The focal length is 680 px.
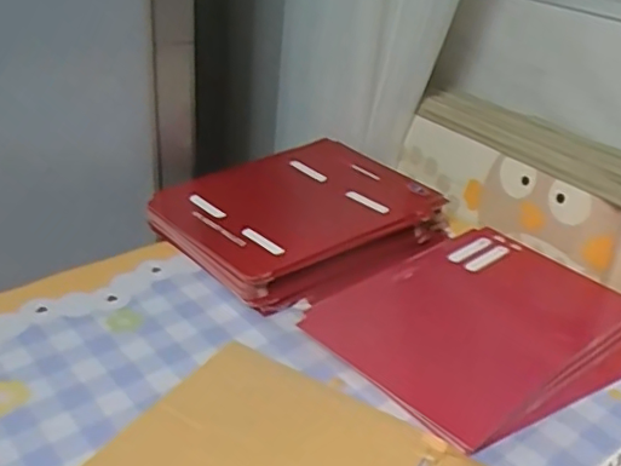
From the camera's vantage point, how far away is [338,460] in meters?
0.469

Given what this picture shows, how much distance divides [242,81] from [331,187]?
0.364 meters

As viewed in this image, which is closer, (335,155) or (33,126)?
(33,126)

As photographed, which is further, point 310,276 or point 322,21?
point 322,21

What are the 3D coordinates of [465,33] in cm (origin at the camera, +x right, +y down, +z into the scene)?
(18.5, -23.8, 81.7)

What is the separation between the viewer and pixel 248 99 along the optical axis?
3.439ft

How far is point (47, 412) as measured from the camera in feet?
1.601

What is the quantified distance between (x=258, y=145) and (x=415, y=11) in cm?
35.7

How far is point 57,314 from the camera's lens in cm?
58.2

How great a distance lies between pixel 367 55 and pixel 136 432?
0.499m

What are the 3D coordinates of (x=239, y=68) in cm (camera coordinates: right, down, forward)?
(-11.0, -25.3, 104.8)

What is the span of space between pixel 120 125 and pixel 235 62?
0.360 metres

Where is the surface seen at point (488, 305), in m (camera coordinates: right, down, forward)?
(0.180, 0.073, 0.697)

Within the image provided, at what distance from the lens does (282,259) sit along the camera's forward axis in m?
0.616

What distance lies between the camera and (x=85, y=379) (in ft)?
1.693

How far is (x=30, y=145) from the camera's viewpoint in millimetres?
627

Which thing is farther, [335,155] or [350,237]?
[335,155]

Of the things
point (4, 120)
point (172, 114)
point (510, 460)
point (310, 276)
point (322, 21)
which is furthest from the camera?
point (322, 21)

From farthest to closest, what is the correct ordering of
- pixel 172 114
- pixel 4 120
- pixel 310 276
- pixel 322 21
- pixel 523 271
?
pixel 322 21 > pixel 172 114 > pixel 523 271 > pixel 310 276 > pixel 4 120

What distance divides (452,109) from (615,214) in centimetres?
22.8

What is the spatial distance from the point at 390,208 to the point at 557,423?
11.00 inches

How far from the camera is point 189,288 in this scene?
24.82 inches

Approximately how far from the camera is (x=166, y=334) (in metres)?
0.569
